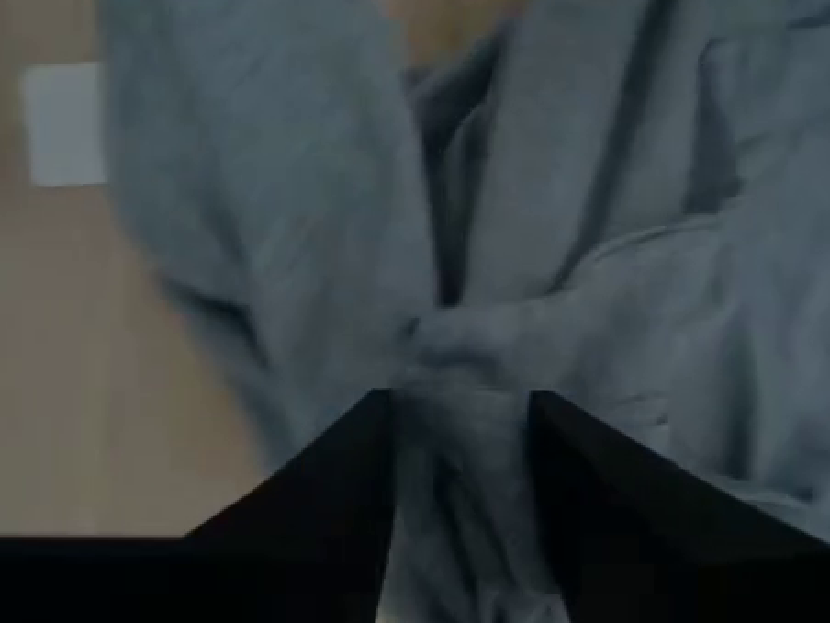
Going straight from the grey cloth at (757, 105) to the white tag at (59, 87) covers 23.1 centimetres.
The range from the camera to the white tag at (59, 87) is 17.5 centimetres.
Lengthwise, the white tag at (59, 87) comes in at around 3.6 centimetres.
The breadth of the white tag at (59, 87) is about 2.0 centimetres.
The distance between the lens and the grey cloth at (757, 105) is 21.1 centimetres.
